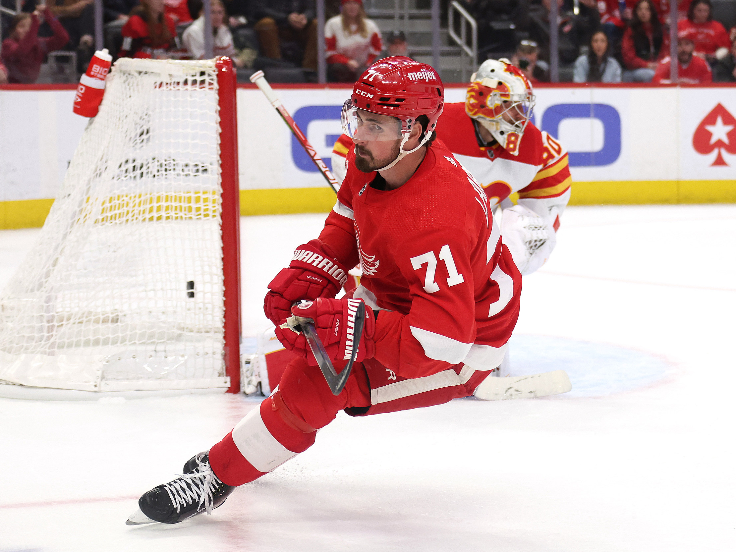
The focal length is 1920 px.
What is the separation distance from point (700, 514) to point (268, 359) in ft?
7.17

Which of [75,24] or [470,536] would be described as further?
[75,24]

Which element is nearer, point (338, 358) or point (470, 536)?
point (338, 358)

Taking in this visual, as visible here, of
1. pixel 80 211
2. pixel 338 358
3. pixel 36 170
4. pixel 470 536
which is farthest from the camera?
pixel 36 170

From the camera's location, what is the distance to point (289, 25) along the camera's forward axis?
57.7ft

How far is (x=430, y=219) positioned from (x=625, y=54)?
1535cm

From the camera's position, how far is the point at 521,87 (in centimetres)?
607

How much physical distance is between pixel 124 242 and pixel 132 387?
2.16ft

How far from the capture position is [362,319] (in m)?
3.38

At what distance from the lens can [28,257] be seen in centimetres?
661

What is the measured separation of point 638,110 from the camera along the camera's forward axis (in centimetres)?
1812

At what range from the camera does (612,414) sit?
5.77 m

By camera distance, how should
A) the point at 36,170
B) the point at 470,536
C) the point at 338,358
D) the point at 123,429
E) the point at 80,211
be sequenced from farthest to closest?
the point at 36,170 > the point at 80,211 > the point at 123,429 > the point at 470,536 > the point at 338,358

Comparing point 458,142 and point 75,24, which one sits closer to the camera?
point 458,142

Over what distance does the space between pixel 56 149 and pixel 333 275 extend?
450 inches

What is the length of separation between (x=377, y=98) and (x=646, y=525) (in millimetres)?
1166

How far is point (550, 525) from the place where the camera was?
13.5 feet

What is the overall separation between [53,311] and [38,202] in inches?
350

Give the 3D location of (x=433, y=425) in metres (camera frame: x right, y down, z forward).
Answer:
(0.19, 0.43, 5.58)

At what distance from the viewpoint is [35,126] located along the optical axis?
14887 millimetres

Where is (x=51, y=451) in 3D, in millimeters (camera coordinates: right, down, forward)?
(-843, 466, 5102)

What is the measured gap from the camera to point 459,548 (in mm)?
3872

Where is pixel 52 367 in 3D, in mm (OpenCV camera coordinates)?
(-1021, 297, 6202)
